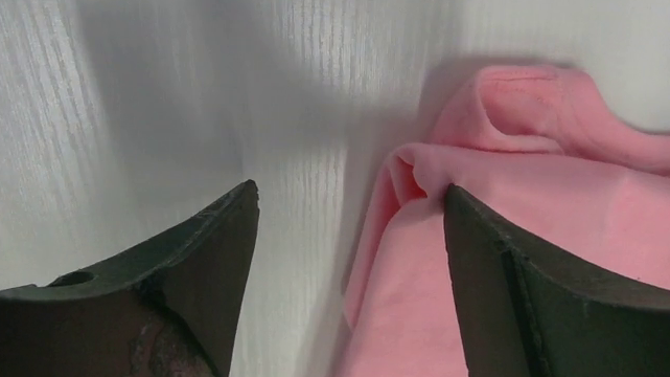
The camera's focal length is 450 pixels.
How far across, left or right, is the cloth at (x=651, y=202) from the jaws (cm)? Roughly is fine. Right 13 cm
What distance is the cloth from the camera at (cm)? Roughly is fine. 20 cm
